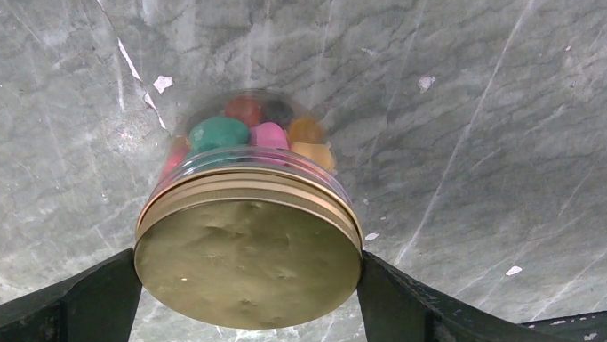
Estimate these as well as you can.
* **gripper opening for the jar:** 0.07 metres
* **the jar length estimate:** 0.10 metres
